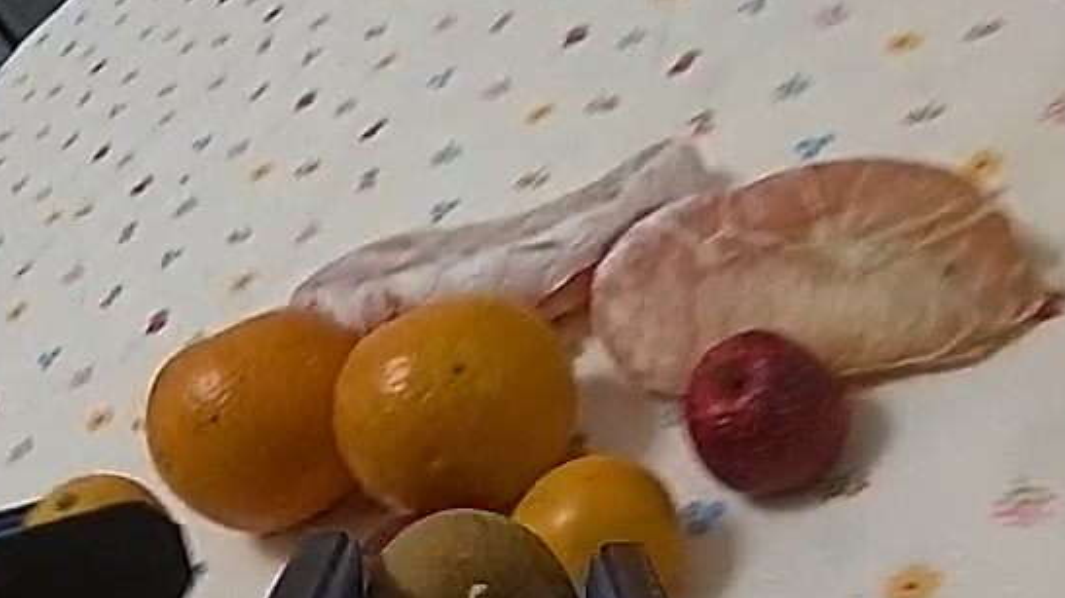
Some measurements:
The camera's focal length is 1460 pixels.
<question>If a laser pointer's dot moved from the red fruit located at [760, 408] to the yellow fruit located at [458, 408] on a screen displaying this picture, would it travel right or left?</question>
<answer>Left</answer>
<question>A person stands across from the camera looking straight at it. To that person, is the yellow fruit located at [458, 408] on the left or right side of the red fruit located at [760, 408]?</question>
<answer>Right</answer>
